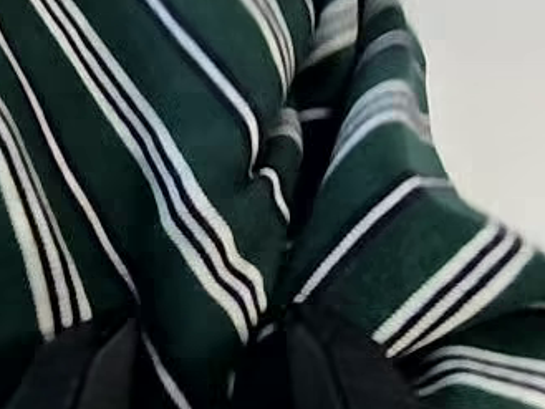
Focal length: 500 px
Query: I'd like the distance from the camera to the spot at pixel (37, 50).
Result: Roughly 4.4 in
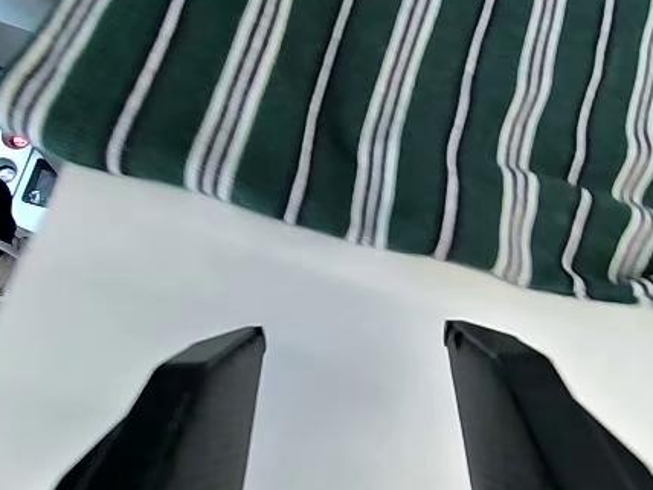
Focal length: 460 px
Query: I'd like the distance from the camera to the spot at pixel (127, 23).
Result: Roughly 5.9 in
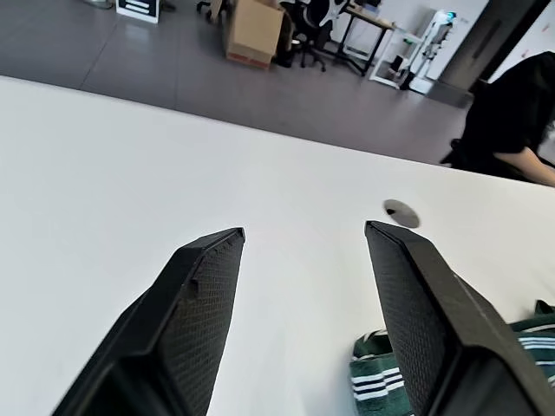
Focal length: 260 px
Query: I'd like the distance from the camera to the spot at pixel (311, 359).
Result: Roughly 7.7 in
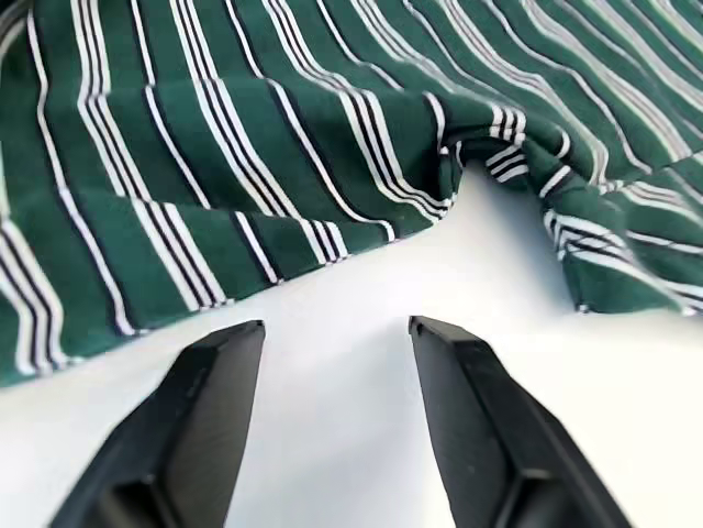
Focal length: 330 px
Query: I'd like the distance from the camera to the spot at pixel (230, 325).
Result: Roughly 4.4 in
